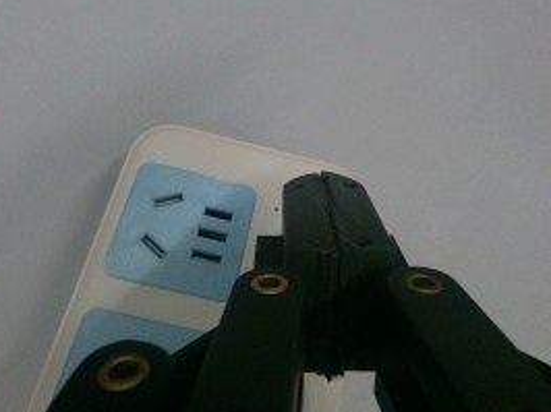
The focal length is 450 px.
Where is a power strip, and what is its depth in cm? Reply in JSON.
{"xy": [193, 206], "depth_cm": 12.4}
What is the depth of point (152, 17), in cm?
18.9
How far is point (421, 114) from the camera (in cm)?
19.1
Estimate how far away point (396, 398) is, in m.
0.070
